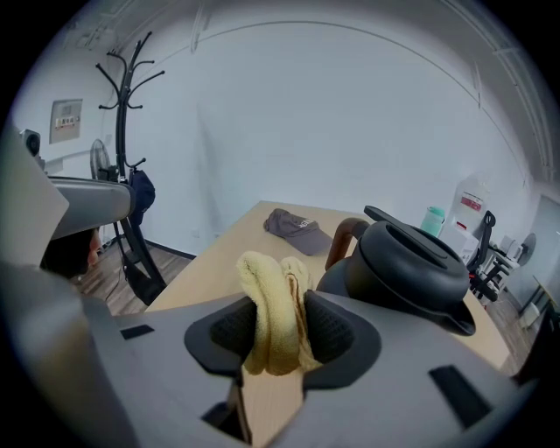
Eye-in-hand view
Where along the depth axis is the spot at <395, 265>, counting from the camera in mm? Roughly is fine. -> 63
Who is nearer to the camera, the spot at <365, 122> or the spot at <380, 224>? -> spot at <380, 224>
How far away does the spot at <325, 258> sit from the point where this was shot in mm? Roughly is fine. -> 400
